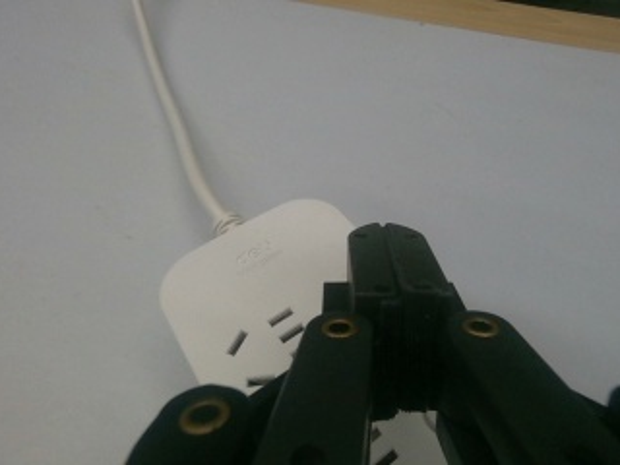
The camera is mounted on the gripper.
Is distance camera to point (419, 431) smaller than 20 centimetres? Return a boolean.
true

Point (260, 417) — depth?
6.1 centimetres

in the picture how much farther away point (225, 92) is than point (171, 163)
3.8 centimetres

